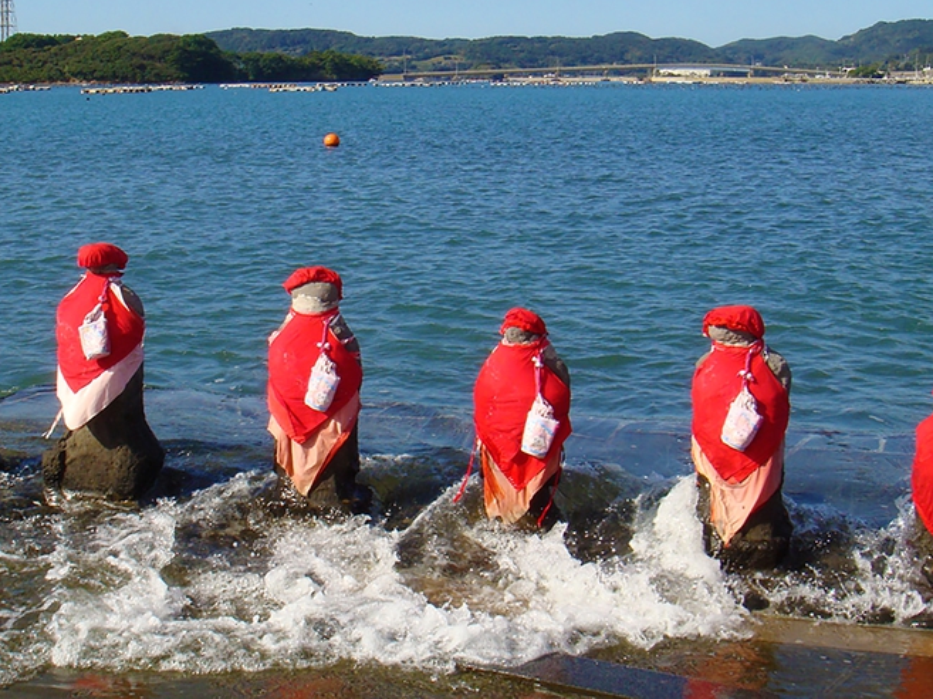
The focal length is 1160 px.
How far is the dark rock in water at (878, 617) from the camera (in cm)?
670.3
